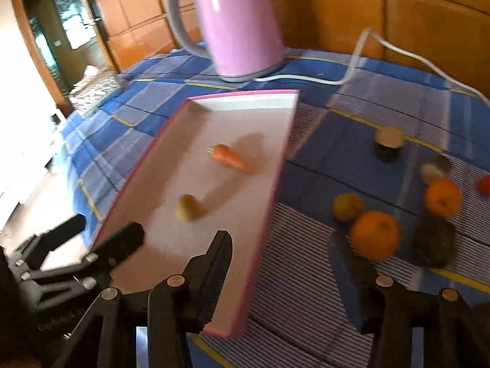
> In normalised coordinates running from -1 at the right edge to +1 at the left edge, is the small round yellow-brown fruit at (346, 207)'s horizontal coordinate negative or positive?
negative
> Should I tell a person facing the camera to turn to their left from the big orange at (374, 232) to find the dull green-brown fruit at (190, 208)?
no
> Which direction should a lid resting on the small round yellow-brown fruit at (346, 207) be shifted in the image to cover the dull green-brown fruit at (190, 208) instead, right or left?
left
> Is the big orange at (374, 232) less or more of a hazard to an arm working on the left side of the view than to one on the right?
less
